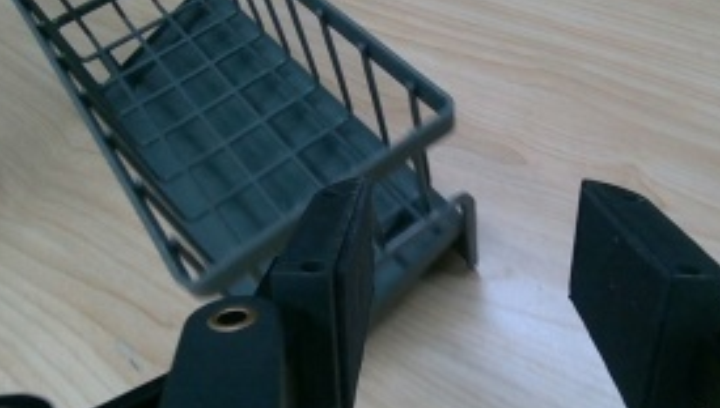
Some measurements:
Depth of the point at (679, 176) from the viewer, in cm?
about 24.7 centimetres
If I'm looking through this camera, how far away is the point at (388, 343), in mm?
about 235 millimetres
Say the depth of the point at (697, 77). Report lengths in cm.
about 27.8 centimetres
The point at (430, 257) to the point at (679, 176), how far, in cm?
about 12.9 centimetres
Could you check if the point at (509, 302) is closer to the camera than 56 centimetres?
yes
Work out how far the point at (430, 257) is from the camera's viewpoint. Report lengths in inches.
about 8.4 inches
